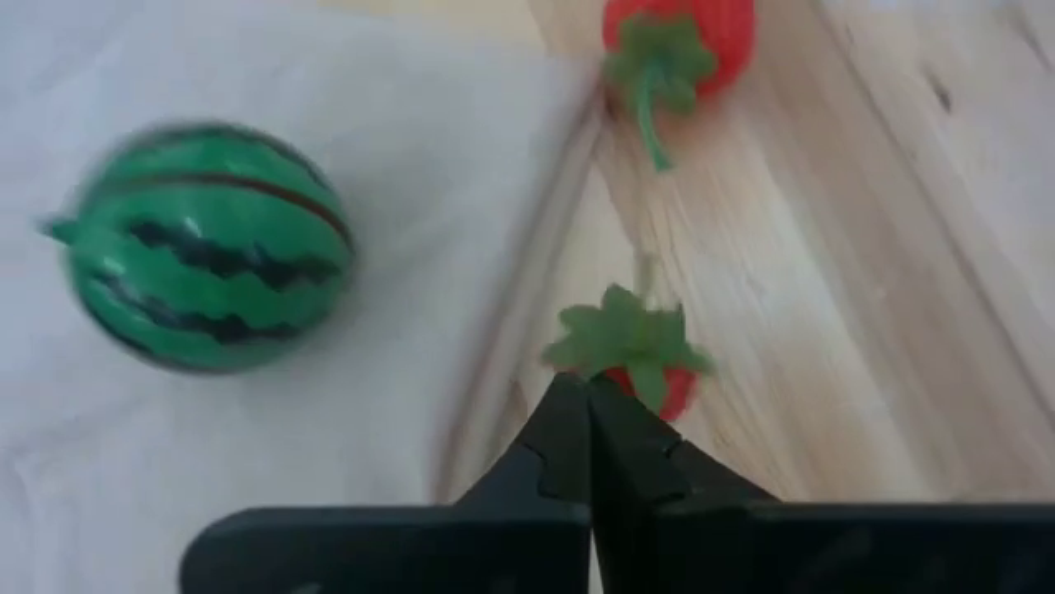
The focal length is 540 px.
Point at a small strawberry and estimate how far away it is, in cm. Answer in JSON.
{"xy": [623, 344], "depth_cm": 14.3}
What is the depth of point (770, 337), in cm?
14.4
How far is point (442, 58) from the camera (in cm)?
16.0
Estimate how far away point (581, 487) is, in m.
0.063
